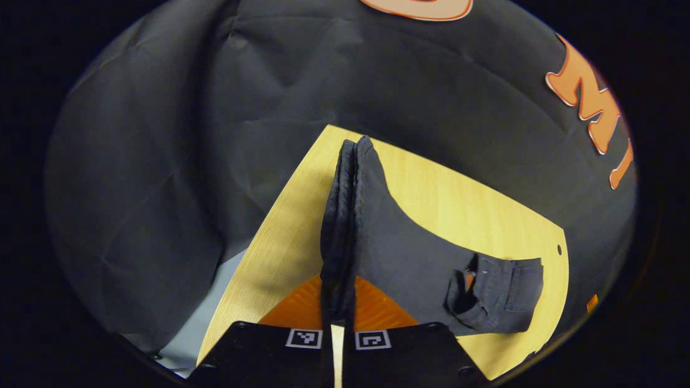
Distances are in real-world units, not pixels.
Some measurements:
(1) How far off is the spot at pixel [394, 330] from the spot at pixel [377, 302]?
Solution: That's roughly 2.8 cm.
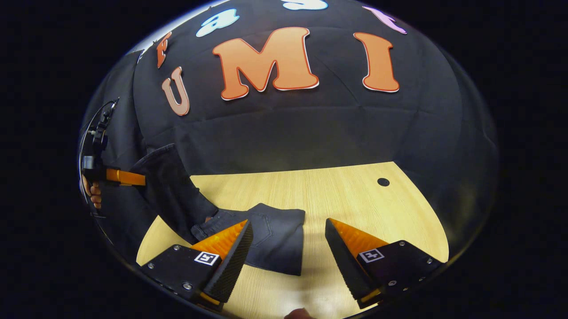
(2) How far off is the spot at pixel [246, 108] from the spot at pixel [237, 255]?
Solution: That's roughly 49.7 cm.
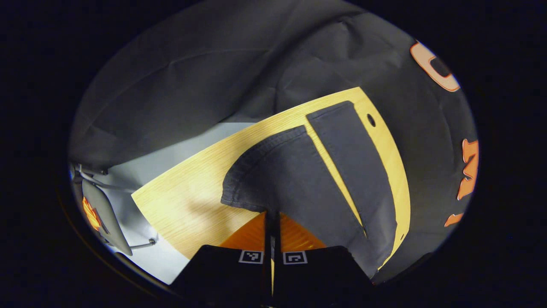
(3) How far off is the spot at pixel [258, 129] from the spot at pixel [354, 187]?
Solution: That's roughly 23.8 cm.
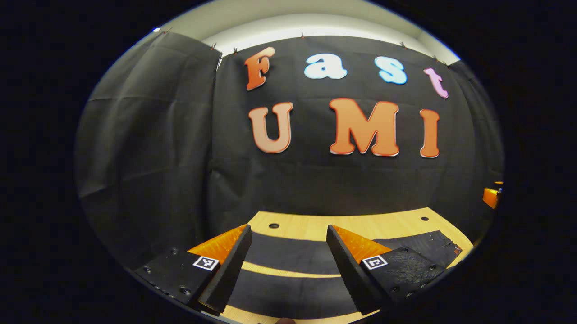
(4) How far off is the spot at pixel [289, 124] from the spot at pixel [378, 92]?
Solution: That's roughly 51.6 cm.
